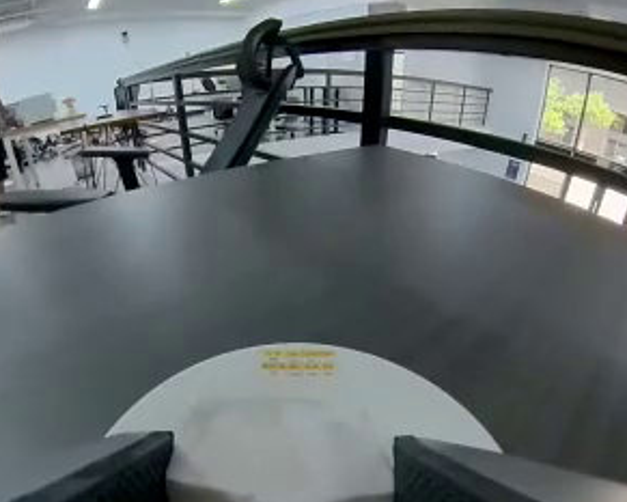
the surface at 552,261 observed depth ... 25 cm
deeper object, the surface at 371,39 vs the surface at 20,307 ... the surface at 371,39
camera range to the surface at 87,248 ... 24 cm
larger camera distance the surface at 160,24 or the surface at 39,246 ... the surface at 160,24
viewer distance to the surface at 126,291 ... 19 cm
